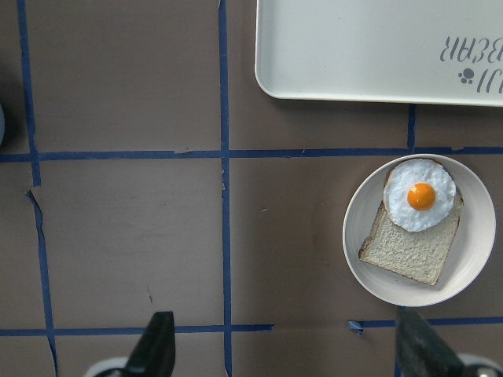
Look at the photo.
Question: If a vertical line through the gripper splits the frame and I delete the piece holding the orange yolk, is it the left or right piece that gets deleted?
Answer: right

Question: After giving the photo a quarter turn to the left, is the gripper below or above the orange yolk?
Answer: below

